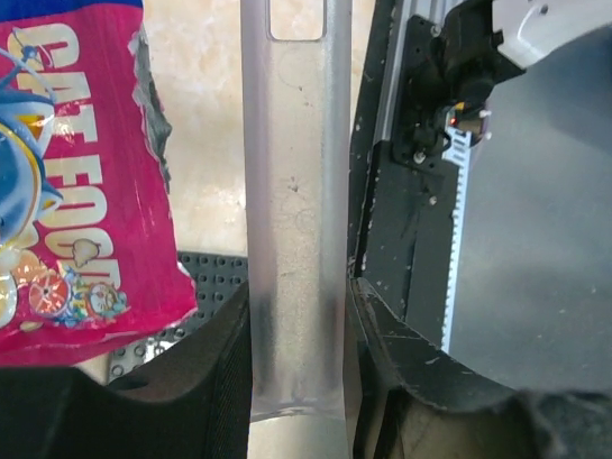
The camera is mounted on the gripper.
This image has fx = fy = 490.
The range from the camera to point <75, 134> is 9.7 inches.
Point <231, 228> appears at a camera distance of 18.4 inches.
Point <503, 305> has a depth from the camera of 23.6 inches.
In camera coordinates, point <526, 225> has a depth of 25.1 inches.
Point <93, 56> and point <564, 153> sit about 26.0 inches from each other.
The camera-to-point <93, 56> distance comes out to 9.5 inches.
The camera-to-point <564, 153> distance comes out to 27.4 inches.
